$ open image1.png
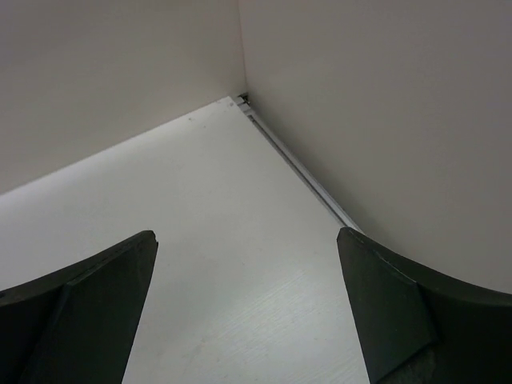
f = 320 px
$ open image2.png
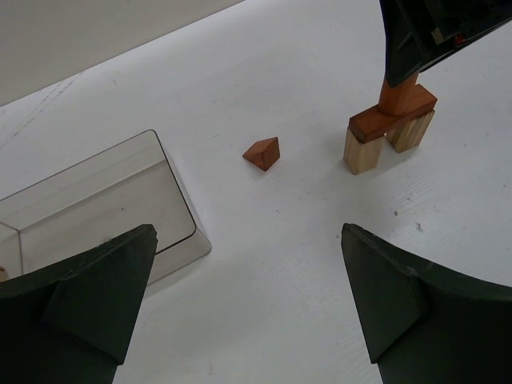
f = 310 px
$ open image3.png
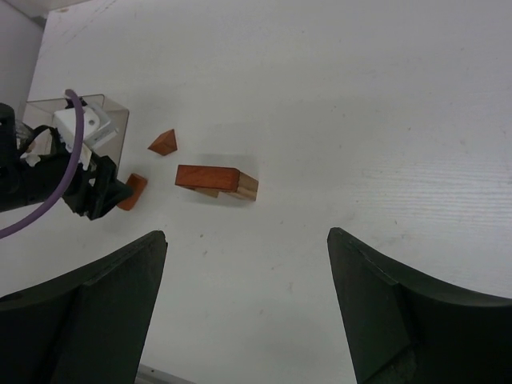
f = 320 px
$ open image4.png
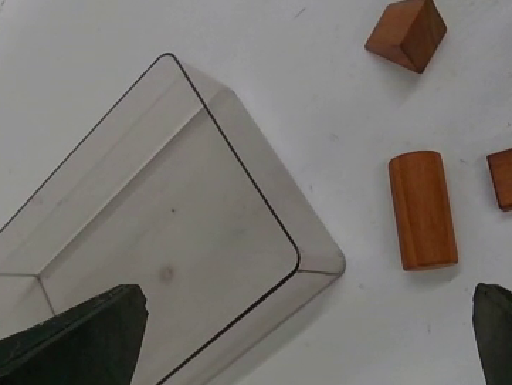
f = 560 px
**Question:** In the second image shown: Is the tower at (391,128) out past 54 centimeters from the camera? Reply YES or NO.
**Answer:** NO

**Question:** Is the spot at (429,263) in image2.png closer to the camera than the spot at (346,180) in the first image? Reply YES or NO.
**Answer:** YES

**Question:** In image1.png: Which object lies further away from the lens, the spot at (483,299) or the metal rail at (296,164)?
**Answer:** the metal rail at (296,164)

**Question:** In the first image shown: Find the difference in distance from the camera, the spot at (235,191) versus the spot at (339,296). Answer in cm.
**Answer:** approx. 11.3 centimeters

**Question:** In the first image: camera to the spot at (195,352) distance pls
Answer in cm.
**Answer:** approx. 44.8 centimeters

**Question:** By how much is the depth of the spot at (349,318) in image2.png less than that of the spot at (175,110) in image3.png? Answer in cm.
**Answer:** 24.6 centimeters

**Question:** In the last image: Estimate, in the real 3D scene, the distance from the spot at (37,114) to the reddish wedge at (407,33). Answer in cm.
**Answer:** approx. 33.0 centimeters

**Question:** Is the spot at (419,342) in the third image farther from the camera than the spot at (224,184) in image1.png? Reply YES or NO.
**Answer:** NO

